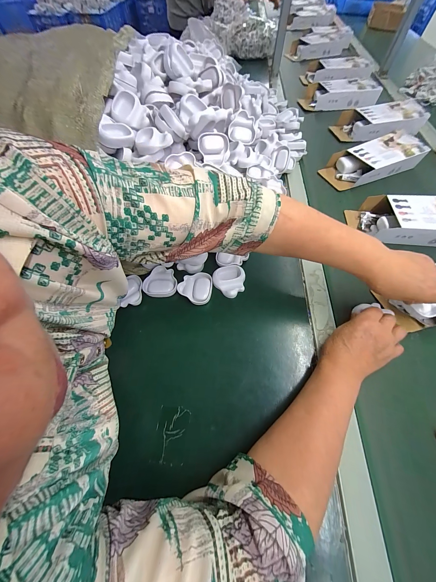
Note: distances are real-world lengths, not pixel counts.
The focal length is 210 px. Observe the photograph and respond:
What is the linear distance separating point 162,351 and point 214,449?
6.33 inches

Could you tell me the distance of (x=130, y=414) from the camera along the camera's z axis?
30.8cm

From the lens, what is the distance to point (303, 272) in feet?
1.385

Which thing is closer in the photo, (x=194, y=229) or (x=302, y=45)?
(x=194, y=229)

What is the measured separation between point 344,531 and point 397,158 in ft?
2.334

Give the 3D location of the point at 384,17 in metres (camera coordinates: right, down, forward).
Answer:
(0.876, -1.437, 1.119)

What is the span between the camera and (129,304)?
38.9cm

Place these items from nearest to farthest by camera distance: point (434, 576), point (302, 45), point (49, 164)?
point (49, 164) → point (434, 576) → point (302, 45)

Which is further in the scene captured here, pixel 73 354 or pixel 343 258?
pixel 343 258

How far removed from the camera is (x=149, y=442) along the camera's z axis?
293 mm

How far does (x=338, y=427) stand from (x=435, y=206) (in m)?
0.477

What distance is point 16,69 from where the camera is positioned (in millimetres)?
367

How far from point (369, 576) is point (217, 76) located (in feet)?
2.663

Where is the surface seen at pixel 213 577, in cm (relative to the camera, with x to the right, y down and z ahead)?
(-0.3, 22.0, 16.4)

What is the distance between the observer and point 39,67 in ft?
1.177

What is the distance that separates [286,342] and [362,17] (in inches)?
78.68

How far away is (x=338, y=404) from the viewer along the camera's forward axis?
0.849 feet

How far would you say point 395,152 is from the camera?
519mm

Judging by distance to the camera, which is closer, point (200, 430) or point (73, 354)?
point (73, 354)

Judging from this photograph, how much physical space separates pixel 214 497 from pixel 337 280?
0.378 m

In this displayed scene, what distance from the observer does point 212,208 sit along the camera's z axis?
0.249m

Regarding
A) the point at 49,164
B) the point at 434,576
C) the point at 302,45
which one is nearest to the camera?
the point at 49,164

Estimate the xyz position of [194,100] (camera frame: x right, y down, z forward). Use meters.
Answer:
(-0.046, -0.378, 0.424)
